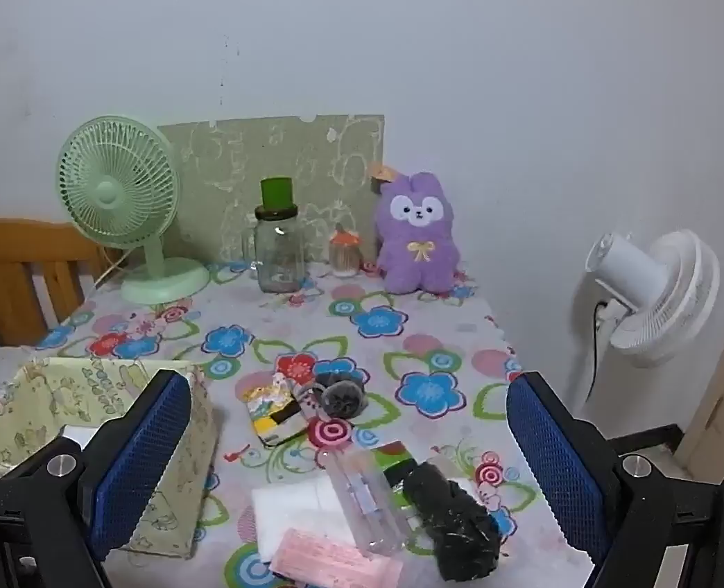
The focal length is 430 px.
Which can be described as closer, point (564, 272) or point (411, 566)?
point (411, 566)

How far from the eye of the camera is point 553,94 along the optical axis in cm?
70.8

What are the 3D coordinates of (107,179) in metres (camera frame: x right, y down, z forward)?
(-0.374, -0.162, 0.529)

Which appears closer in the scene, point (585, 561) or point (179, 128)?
point (585, 561)

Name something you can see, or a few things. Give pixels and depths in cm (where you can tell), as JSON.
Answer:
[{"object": "purple plush", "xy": [417, 235], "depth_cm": 69.7}, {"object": "white floor fan", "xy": [656, 297], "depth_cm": 66.8}, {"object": "clear plastic case", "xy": [368, 498]}, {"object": "crumpled black bag", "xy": [451, 526], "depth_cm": 27.0}, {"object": "small orange-topped jar", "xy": [343, 252], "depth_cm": 74.8}, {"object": "pale yellow fabric box", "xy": [24, 429], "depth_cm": 30.7}]

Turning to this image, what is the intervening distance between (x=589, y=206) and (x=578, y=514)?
886mm

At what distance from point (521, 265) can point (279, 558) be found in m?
0.76

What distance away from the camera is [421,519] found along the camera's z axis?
1.070 feet

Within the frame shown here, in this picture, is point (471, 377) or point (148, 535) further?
point (471, 377)

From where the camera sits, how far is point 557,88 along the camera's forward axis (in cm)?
70.2

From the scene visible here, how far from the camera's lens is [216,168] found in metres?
0.76

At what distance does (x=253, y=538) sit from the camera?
305 millimetres

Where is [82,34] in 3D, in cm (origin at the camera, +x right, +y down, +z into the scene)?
(-57.3, -52.0, 61.1)

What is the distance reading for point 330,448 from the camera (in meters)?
0.40

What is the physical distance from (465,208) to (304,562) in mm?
693

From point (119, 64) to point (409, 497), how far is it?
0.87 meters

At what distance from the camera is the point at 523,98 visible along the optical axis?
71.2 centimetres

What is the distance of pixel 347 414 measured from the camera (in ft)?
1.44
